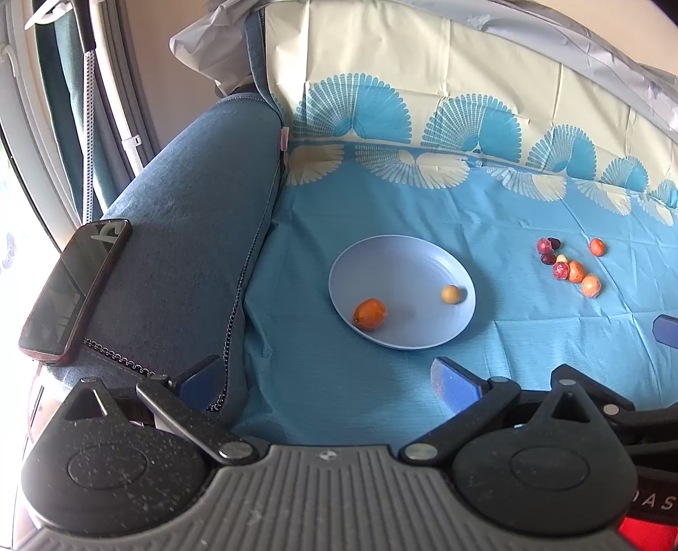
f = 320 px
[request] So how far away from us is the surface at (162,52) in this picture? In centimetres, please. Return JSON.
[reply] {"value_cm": 65.2}
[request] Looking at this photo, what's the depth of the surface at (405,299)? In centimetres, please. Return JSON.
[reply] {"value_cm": 41.9}
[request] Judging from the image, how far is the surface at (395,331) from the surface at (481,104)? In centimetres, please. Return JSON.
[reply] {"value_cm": 58.9}
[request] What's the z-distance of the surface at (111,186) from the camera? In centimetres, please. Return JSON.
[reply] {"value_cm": 68.5}
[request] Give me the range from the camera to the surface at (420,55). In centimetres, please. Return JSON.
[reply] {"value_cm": 54.2}
